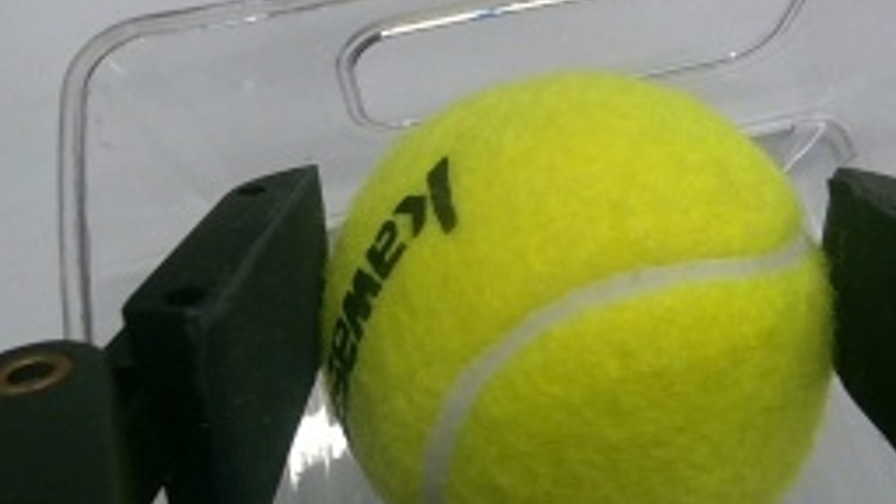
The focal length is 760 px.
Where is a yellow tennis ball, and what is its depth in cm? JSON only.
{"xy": [579, 334], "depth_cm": 6.6}
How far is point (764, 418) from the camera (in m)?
0.077
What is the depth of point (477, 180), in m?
0.072
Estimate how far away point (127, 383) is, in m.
0.076
